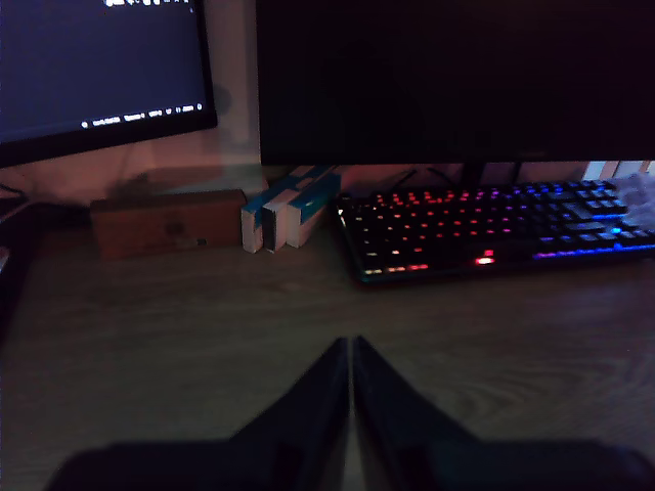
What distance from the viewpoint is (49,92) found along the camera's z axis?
346 millimetres

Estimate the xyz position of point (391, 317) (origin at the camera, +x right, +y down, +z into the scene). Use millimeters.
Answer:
(56, 63, 426)

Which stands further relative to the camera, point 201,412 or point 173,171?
point 173,171

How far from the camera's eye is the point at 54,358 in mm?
366

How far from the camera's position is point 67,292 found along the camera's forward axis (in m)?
0.43

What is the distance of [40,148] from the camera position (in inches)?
14.11

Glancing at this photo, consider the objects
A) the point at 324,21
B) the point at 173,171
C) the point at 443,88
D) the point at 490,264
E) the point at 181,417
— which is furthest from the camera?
the point at 173,171

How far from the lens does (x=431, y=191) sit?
0.54m

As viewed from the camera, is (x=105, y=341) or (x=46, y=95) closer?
(x=46, y=95)

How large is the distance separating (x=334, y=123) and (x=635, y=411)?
1.110 ft

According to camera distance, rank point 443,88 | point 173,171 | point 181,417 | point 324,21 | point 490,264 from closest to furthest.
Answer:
point 181,417
point 324,21
point 443,88
point 490,264
point 173,171

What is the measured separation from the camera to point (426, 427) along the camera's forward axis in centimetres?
8.0

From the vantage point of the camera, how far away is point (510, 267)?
47.2 cm

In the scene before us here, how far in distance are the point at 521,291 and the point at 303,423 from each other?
0.43m

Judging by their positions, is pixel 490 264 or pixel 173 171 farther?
pixel 173 171

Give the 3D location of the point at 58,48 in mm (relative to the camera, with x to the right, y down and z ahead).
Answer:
(-198, -147, 338)

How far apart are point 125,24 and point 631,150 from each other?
1.645 ft

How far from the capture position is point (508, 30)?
393 millimetres

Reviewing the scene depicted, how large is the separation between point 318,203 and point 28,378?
30.5cm

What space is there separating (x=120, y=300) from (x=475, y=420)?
32.0 centimetres

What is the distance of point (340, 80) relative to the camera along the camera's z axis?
394 millimetres

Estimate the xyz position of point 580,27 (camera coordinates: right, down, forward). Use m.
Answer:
(0.216, -0.192, 0.400)

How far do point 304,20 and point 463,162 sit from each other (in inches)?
8.16
